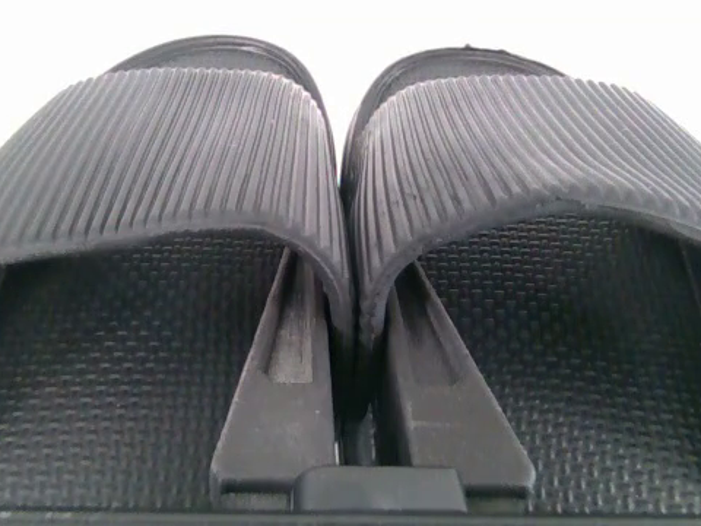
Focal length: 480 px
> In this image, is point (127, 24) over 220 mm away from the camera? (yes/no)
Yes.
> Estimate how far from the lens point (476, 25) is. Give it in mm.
301 mm.
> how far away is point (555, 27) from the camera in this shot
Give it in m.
0.299 m.
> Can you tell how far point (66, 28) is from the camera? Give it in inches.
12.9 in.
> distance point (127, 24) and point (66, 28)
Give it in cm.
5.0 cm.
